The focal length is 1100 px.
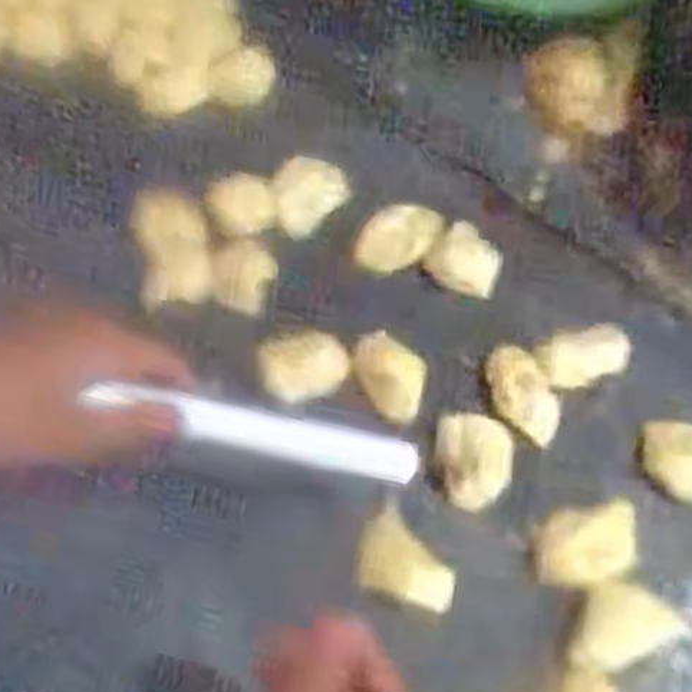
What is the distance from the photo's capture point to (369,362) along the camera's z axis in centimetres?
67.6

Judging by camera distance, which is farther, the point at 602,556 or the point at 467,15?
the point at 467,15

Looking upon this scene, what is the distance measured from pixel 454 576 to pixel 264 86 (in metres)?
0.36

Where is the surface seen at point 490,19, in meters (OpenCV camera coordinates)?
(0.099, -0.225, 0.764)

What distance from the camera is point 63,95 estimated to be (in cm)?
79.8

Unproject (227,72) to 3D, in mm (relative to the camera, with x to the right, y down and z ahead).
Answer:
(-84, -193, 776)

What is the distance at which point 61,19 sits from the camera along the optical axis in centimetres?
79.8

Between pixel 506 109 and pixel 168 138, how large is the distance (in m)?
0.24

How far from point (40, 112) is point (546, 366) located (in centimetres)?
41.4

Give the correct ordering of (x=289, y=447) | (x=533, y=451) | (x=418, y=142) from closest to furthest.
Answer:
(x=289, y=447)
(x=533, y=451)
(x=418, y=142)

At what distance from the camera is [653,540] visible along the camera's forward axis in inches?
24.10

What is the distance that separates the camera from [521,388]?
0.65 meters

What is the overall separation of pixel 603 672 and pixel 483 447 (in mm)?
141

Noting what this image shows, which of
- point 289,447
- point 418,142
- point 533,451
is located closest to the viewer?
point 289,447

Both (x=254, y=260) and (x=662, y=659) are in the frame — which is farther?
(x=254, y=260)

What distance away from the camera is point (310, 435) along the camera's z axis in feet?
1.86

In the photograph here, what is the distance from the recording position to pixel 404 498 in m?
0.65

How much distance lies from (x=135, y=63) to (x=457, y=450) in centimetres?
37.0

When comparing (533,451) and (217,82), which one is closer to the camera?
(533,451)

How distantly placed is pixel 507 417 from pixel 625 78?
0.25 metres

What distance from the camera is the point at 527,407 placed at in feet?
2.13

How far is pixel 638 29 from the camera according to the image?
706 millimetres

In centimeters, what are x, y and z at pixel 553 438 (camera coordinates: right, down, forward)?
(12.2, 5.5, 65.0)
